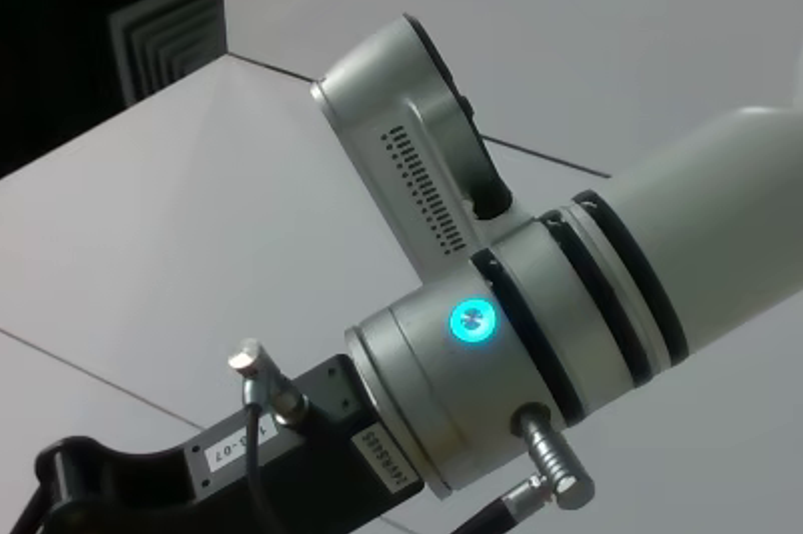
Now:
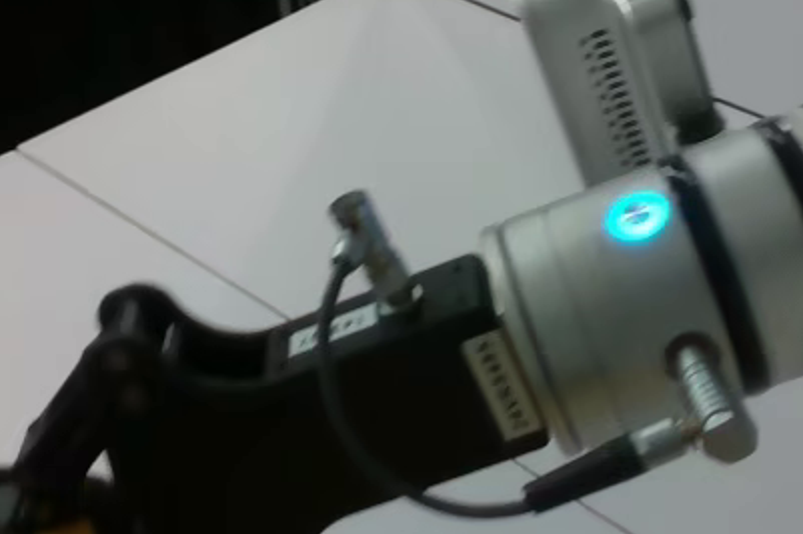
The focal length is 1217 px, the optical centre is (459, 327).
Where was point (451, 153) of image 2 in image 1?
[304, 229]
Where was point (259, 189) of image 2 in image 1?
[117, 280]
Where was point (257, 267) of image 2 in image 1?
[121, 357]
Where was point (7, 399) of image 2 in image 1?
out of view
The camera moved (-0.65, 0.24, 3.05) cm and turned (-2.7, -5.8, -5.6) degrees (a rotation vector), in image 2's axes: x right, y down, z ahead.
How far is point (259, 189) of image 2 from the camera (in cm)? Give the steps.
In image 1: (117, 280)
Lens distortion: small
With the camera's turn undone = (117, 280) rotated by (2.7, 5.8, 5.6) degrees = (254, 198)
Shift in y = 198 - 189 = 9 px, too small to triangulate
Depth ~ 74.4 cm
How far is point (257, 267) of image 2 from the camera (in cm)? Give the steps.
In image 1: (121, 357)
Lens distortion: small
With the camera's turn undone = (121, 357) rotated by (2.7, 5.8, 5.6) degrees = (252, 273)
Shift in y = 273 - 267 = 6 px, too small to triangulate
Depth ~ 69.4 cm
